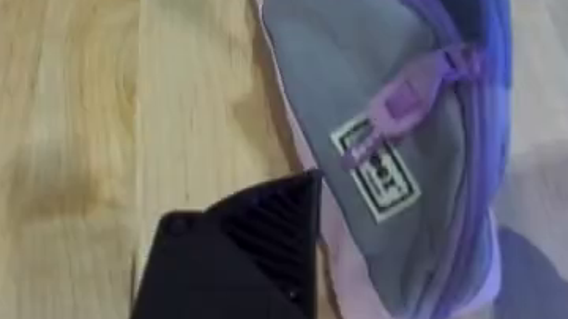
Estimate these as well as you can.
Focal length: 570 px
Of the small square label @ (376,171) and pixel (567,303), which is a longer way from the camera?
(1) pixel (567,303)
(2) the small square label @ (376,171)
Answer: (1) pixel (567,303)
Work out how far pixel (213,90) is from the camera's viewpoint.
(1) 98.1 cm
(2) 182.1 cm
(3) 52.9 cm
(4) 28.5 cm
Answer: (4) 28.5 cm
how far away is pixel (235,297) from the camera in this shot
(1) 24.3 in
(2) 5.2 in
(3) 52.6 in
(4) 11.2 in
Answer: (2) 5.2 in
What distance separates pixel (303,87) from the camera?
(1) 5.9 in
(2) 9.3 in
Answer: (2) 9.3 in
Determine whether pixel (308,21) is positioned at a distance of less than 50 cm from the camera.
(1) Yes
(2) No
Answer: (1) Yes
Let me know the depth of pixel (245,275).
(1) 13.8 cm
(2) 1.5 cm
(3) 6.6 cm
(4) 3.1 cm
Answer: (1) 13.8 cm
